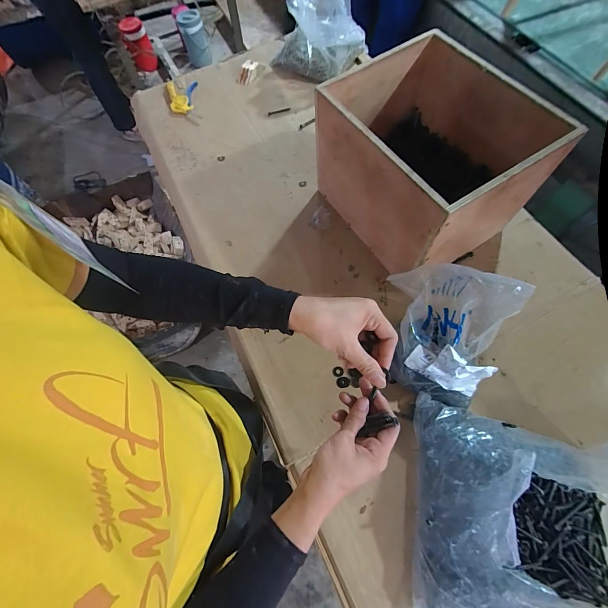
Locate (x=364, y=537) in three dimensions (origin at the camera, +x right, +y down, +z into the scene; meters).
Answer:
(0.090, 0.347, 0.468)

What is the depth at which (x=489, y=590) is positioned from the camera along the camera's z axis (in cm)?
38.7

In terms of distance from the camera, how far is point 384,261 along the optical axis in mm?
634

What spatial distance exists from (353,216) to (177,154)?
49.9cm

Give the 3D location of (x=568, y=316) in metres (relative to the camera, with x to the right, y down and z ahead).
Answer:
(0.495, 0.023, 0.588)

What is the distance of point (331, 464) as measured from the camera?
0.33 m

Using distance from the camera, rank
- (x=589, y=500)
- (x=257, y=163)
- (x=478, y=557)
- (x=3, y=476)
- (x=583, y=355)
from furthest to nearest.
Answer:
(x=257, y=163) → (x=583, y=355) → (x=589, y=500) → (x=478, y=557) → (x=3, y=476)

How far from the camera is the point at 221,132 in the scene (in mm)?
839

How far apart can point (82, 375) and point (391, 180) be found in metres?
0.45

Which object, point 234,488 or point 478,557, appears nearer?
point 234,488

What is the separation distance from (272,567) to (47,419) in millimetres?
252

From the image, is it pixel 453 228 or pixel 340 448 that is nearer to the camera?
pixel 340 448

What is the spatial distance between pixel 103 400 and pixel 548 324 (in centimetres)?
70.1

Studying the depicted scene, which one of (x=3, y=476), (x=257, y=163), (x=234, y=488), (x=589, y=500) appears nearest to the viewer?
(x=3, y=476)

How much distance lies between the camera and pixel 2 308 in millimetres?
167

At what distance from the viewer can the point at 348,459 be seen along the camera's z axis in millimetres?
333

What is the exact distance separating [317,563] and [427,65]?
145.6 cm

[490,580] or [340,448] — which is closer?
[340,448]

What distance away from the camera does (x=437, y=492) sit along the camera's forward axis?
44.2 cm

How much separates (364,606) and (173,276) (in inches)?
20.20

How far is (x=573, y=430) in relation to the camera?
0.51 meters

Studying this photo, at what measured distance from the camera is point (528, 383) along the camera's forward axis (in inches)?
21.51

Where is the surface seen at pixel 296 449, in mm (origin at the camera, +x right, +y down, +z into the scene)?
(-13, 239, 517)
